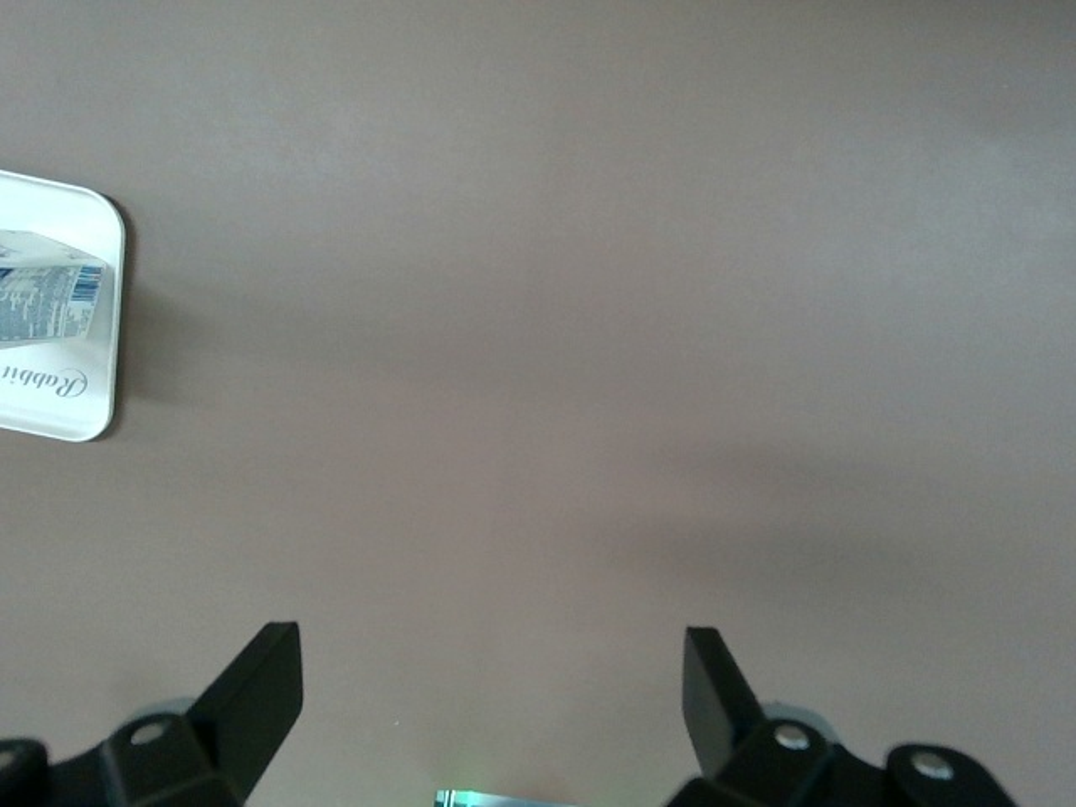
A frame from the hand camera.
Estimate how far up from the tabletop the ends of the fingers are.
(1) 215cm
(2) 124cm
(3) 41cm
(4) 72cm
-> (3) 41cm
